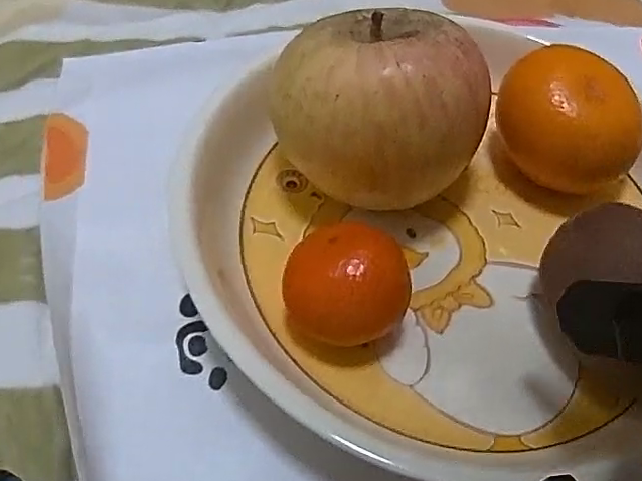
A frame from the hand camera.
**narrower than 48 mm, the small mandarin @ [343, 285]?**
yes

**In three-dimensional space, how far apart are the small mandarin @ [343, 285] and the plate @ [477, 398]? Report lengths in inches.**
roughly 2.1 in

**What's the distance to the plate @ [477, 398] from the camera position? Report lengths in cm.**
roughly 17.7 cm

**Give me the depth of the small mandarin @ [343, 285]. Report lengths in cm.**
roughly 16.5 cm

